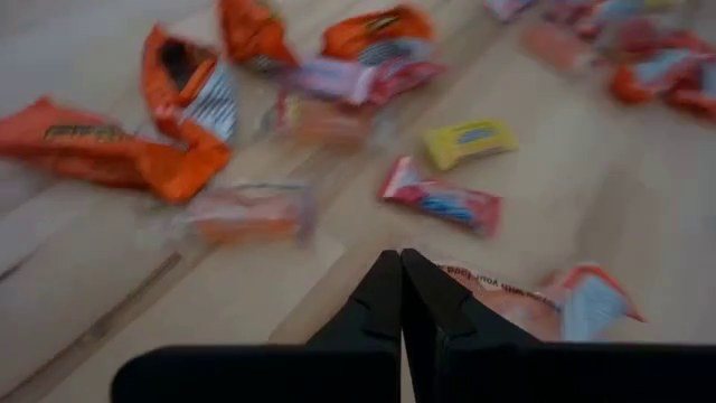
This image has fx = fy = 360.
**how about the point at column 318, row 28, is it farther than 10 cm from the camera**
yes

**I want to know how far the point at column 434, row 93 is from the camera.**
about 22.5 cm

**Camera-to-point at column 592, row 168 range?**
about 22.5 cm

**How far into the scene is the point at column 355, row 92, counting from the camera?**
about 18.9 cm

**depth check: the point at column 544, row 94 vs the point at column 383, row 279, which is farther**
the point at column 544, row 94

